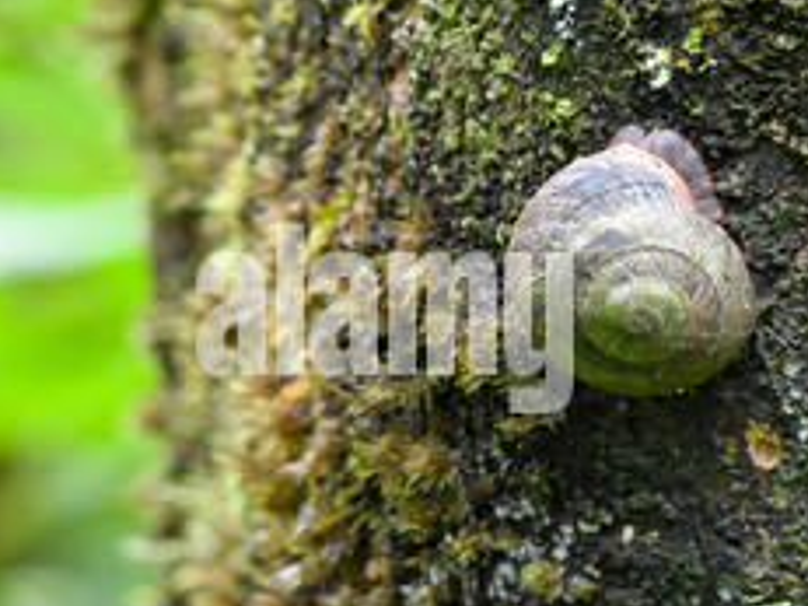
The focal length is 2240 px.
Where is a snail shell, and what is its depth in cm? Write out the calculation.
Position in the image: (645, 264)
Endpoints: (606, 148), (683, 390)
Size in the image = sqrt((683 - 606)**2 + (390 - 148)**2) = 254 px
True size ~ 3.1 cm
Depth = focal length * true size / size in the image = 2240 * 3.1 / 254 = 27.3 cm
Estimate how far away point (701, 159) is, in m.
0.281
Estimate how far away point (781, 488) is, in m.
0.280
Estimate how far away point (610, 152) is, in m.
0.282
